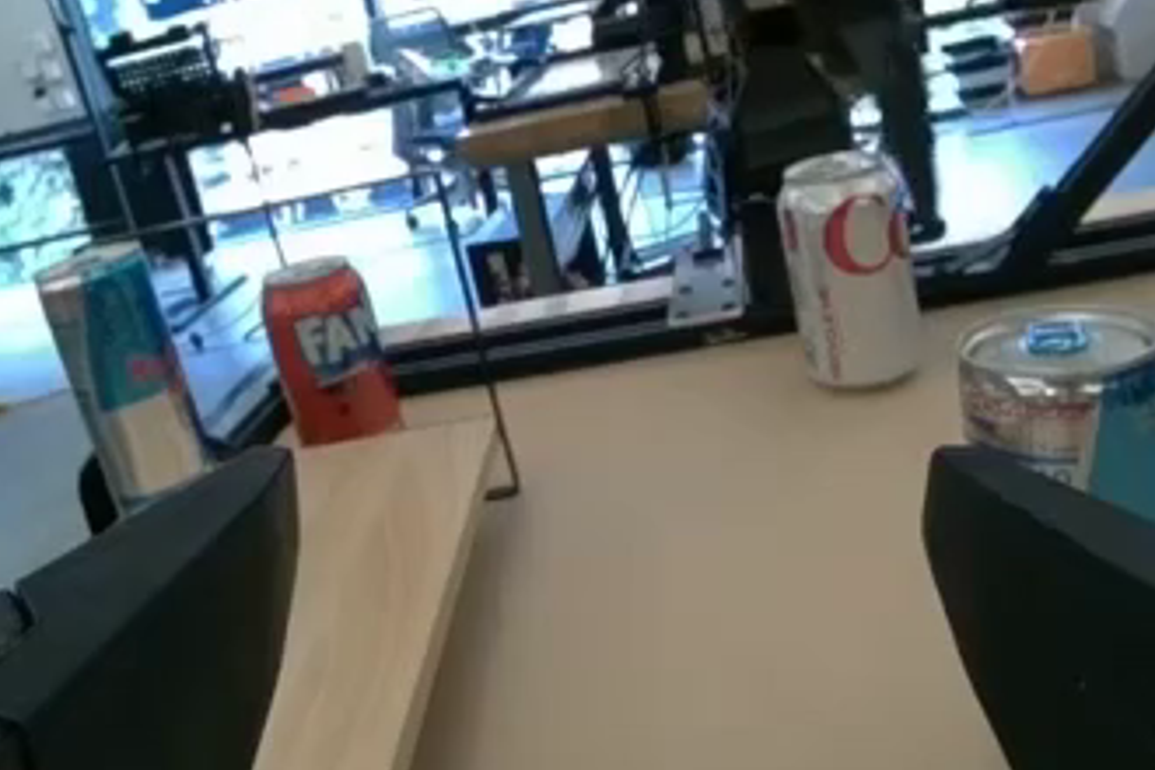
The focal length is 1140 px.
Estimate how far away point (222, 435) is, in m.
0.688
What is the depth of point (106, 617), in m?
0.071
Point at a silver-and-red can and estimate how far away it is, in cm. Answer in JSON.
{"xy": [841, 218], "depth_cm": 59.1}
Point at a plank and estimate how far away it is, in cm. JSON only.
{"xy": [383, 488], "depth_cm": 54.3}
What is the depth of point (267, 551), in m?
0.096
